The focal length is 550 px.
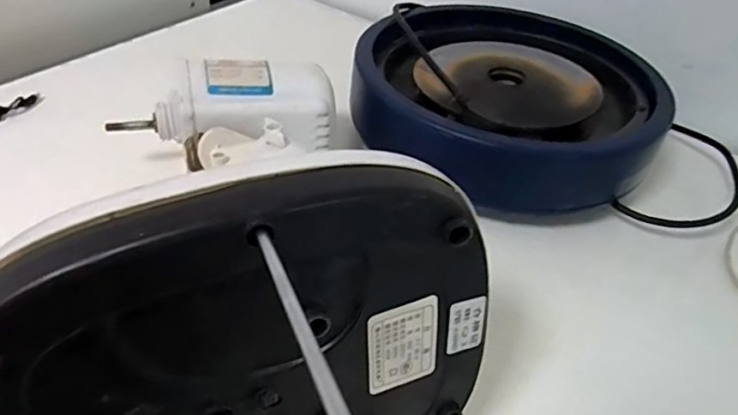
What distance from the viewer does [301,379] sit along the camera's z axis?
0.785 ft

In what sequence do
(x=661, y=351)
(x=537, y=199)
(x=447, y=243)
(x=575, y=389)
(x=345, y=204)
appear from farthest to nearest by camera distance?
(x=537, y=199), (x=661, y=351), (x=575, y=389), (x=447, y=243), (x=345, y=204)

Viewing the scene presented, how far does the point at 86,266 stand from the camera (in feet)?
0.59

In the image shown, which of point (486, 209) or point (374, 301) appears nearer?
point (374, 301)

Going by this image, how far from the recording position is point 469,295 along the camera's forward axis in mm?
255

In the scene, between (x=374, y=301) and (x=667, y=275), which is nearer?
(x=374, y=301)

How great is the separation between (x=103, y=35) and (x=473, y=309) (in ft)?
2.27

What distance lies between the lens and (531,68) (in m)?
0.57

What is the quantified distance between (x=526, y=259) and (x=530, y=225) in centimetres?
3.8

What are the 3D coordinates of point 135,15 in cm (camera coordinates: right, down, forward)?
(-32.8, -26.8, 76.3)

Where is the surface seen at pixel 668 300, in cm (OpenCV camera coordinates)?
(24.3, 7.6, 44.7)

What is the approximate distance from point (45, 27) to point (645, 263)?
711 mm

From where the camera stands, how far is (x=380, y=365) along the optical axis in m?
0.26

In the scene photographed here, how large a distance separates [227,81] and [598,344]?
0.35 metres

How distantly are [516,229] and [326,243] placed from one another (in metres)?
0.30

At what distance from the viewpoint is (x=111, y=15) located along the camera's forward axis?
733 millimetres

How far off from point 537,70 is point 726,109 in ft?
0.72

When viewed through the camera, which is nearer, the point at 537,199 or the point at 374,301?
the point at 374,301

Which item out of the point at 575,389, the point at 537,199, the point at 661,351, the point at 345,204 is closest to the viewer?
the point at 345,204

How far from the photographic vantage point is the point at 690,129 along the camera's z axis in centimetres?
59.7

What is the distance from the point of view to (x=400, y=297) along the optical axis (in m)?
0.24

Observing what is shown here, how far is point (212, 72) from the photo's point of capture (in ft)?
1.48

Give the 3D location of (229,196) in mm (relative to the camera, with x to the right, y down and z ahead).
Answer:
(-51, -4, 199)
